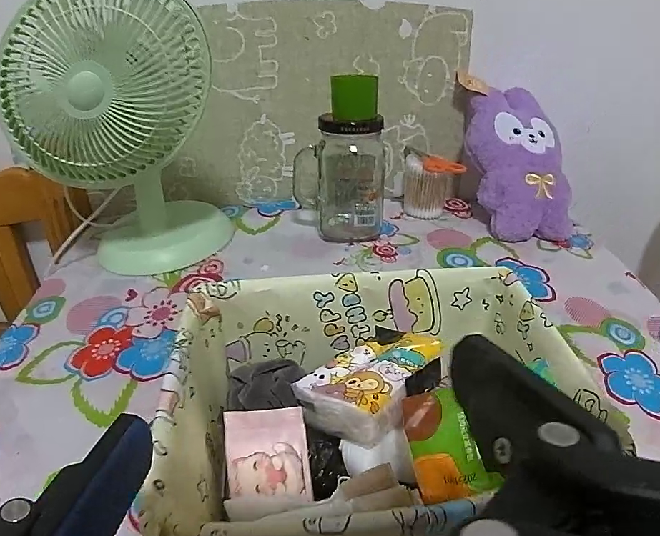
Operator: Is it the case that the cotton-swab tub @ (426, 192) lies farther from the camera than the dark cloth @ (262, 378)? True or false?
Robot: true
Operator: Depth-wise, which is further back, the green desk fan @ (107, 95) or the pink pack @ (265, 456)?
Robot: the green desk fan
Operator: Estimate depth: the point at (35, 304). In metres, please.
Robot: 0.402 metres
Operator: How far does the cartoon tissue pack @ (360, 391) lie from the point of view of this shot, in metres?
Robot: 0.197 metres
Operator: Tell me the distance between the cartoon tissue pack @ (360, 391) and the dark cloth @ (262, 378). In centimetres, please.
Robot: 5.9 centimetres
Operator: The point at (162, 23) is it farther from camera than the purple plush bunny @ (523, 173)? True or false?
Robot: false
